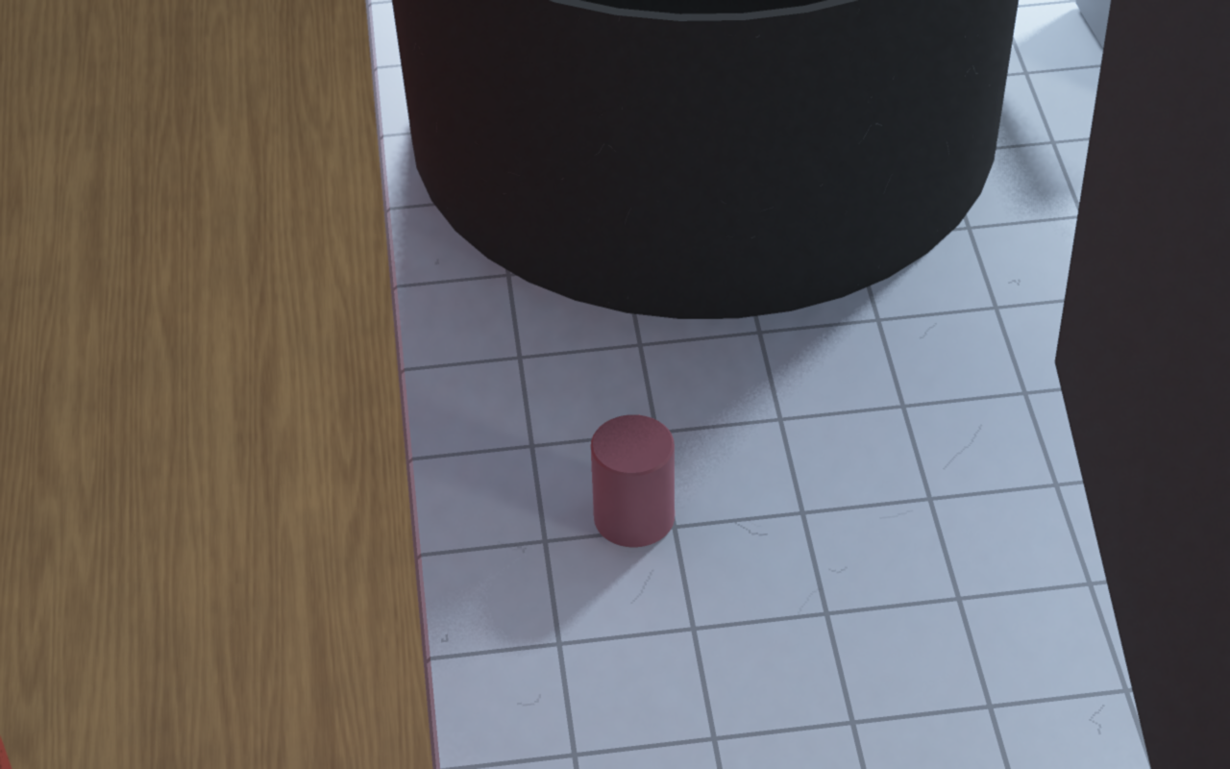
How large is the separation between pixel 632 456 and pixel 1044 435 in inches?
4.99

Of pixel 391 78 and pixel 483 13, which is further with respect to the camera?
pixel 391 78

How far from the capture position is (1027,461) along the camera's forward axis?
0.685 metres

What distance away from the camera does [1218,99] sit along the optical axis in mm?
440

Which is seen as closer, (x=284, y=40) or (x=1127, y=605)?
(x=1127, y=605)

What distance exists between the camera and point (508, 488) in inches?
26.87

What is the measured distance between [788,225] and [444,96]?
110mm

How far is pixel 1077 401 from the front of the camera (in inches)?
22.80

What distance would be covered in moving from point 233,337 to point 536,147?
1081 mm

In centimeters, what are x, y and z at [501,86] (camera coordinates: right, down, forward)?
(-3.3, -8.5, 68.7)

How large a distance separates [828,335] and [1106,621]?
0.130 metres

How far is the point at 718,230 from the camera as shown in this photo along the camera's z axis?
70.1 centimetres

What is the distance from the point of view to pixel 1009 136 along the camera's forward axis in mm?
785

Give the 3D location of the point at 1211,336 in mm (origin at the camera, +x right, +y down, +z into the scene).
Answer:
(113, -9, 453)

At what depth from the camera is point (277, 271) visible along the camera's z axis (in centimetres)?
179.5

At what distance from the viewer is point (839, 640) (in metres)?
0.642
